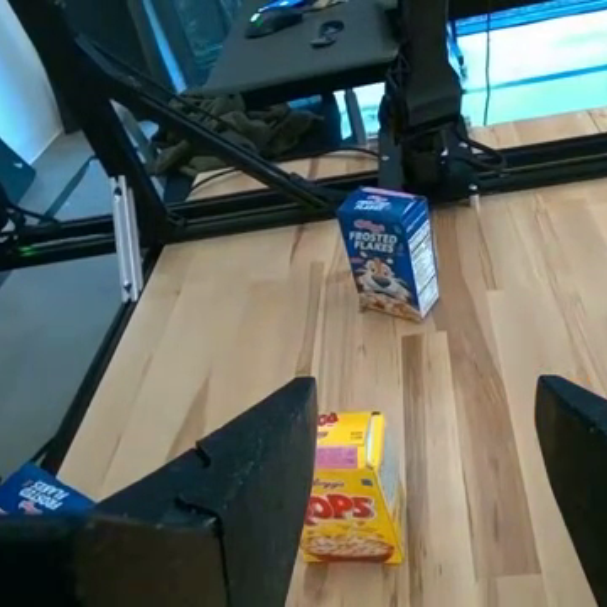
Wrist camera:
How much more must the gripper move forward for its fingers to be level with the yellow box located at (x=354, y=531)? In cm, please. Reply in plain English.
Ignoring sideways offset, the yellow box located at (x=354, y=531) is ahead of the fingertips along the gripper's pointing direction by 18.2cm.
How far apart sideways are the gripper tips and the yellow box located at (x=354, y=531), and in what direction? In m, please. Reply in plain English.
To line the gripper up with the yellow box located at (x=354, y=531), it needs to move 0.028m left.
